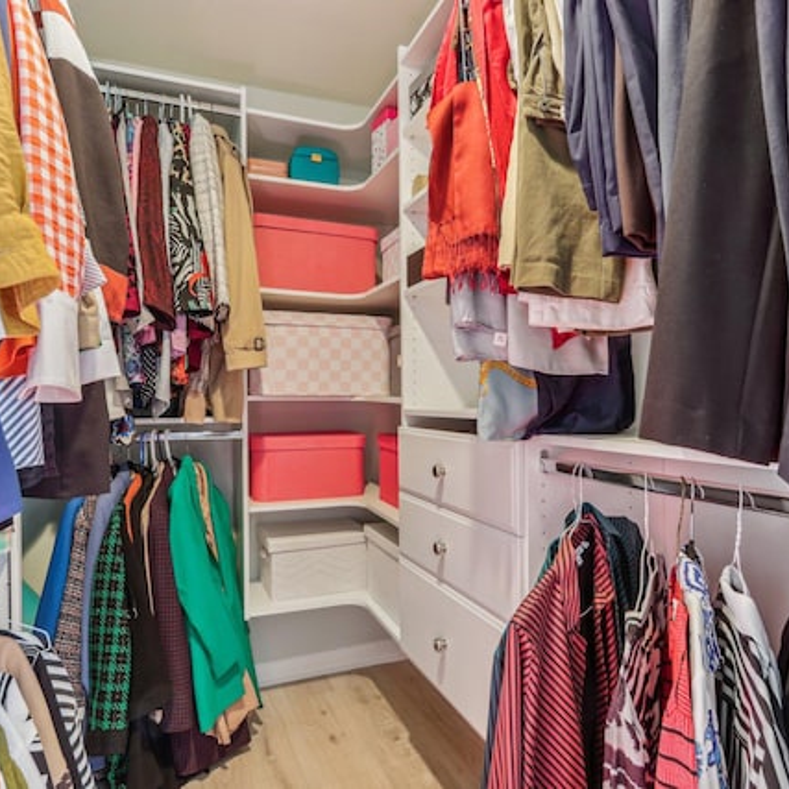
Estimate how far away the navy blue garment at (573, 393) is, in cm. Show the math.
Edges: (536, 386), (634, 386)
Actual size ≈ 19.2 cm
Size in pixels = 634 − 536 = 98 px
Focal length ≈ 540 px
Depth = focal length × actual size / size in pixels = 540 × 19.2 / 98 = 105.8 cm
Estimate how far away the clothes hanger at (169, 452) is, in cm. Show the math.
Edges: (161, 430), (174, 470)
Actual size ≈ 13.7 cm
Size in pixels = √((174 − 161)² + (470 − 430)²) = 42 px
Depth = focal length × actual size / size in pixels = 540 × 13.7 / 42 = 176.1 cm
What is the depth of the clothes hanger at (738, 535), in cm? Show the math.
Edges: (740, 487), (735, 569)
Actual size ≈ 11.3 cm
Size in pixels = √((740 − 735)² + (569 − 487)²) = 82 px
Depth = focal length × actual size / size in pixels = 540 × 11.3 / 82 = 74.4 cm
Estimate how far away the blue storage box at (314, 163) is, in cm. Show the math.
Edges: (287, 165), (339, 165)
Actual size ≈ 19.1 cm
Size in pixels = 339 − 287 = 52 px
Depth = focal length × actual size / size in pixels = 540 × 19.1 / 52 = 198.3 cm
